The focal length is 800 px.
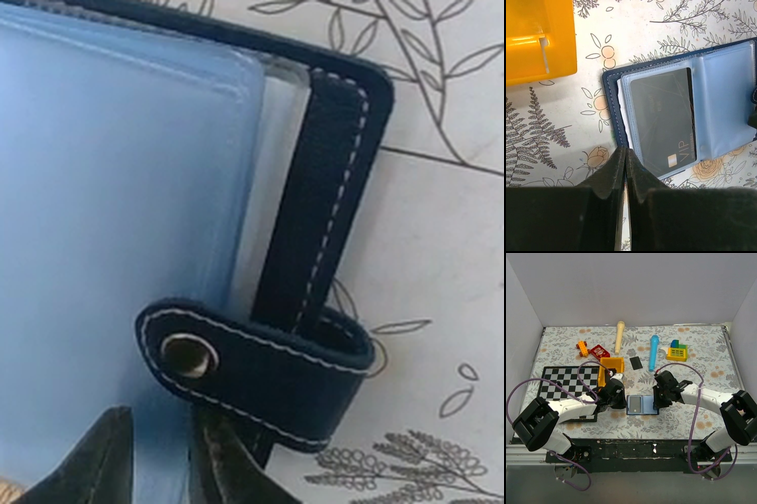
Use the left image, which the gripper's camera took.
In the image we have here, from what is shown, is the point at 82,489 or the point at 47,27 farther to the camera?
the point at 47,27

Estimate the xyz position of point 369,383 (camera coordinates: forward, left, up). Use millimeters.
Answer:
(148, -21, -24)

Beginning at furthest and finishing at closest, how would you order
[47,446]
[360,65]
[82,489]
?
1. [47,446]
2. [360,65]
3. [82,489]

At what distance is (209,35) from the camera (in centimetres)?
12.7

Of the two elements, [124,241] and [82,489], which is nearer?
[82,489]

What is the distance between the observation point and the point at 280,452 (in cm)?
15.8

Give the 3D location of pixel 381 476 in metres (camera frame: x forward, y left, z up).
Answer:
(0.156, -0.025, -0.044)

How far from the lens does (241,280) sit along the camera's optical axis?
0.136 meters

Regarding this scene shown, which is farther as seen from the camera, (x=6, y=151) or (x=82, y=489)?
(x=6, y=151)

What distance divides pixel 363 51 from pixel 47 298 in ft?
0.225

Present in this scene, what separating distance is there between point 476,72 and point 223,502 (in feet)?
0.240

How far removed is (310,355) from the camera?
0.128 meters

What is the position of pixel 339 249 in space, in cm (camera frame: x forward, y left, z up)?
(13.4, -1.4, 0.0)

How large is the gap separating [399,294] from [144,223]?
45 mm

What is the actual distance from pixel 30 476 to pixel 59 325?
4.0 cm

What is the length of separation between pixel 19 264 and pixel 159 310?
0.098ft

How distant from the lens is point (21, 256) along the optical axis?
140mm

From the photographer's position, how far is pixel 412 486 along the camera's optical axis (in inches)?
6.11

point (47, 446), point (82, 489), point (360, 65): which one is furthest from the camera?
point (47, 446)

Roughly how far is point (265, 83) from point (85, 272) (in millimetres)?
45

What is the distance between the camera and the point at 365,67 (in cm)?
12.5

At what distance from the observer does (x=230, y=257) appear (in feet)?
0.437

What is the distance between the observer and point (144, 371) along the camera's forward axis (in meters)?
0.144
